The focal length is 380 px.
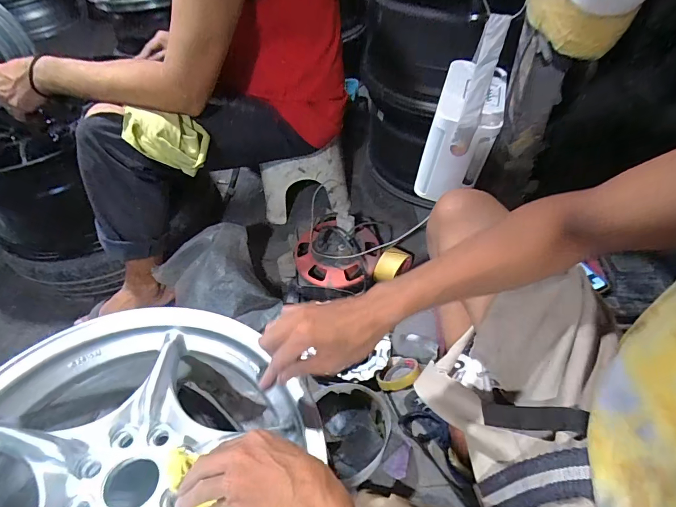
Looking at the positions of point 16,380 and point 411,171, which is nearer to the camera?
point 16,380

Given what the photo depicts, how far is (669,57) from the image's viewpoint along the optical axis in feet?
2.838

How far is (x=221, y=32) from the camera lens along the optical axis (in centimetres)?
65.9

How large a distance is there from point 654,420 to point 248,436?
330mm

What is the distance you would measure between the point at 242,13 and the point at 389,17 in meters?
0.314

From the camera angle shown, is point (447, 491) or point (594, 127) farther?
point (594, 127)

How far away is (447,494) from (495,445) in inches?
11.76

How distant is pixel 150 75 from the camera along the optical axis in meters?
0.594

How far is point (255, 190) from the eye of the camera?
1.195 meters

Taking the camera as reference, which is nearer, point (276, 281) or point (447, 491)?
point (447, 491)

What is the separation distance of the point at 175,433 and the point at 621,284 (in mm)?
721

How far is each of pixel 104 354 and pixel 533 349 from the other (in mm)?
545

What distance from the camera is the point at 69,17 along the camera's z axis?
1.891 meters

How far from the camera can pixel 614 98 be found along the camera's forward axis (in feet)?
3.143

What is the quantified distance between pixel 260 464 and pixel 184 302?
2.062 feet

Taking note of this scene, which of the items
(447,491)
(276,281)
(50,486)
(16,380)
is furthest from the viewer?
(276,281)

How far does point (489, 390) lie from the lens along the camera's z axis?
1.611 feet

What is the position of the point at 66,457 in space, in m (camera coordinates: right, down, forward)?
(-0.284, 0.214, 0.397)

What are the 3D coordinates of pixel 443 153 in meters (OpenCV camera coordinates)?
(0.165, -0.157, 0.594)

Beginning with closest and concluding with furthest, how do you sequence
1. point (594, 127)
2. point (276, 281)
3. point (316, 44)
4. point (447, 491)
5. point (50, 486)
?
point (50, 486)
point (447, 491)
point (316, 44)
point (276, 281)
point (594, 127)

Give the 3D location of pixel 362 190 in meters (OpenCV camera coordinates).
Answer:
(0.073, -0.188, 1.121)

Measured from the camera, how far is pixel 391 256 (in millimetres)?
866

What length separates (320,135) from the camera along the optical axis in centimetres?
81.4
